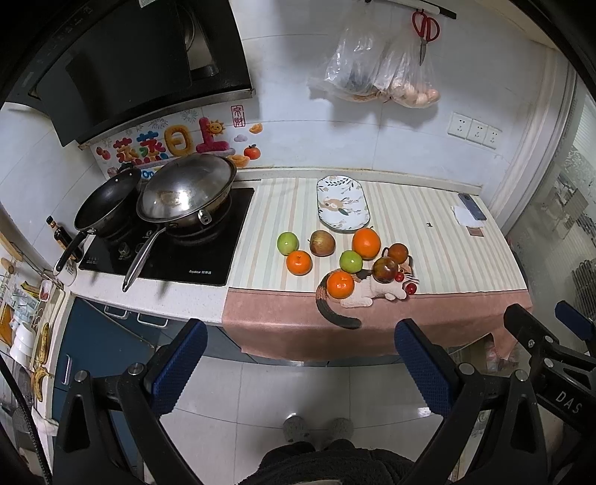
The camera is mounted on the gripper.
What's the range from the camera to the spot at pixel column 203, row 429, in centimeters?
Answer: 90.4 cm
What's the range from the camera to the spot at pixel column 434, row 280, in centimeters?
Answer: 56.0 cm
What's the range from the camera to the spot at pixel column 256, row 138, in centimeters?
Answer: 73.3 cm
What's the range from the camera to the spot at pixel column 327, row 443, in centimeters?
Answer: 85.6 cm
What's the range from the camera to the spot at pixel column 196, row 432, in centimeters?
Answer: 88.7 cm
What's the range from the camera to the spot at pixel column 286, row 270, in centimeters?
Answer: 60.0 cm
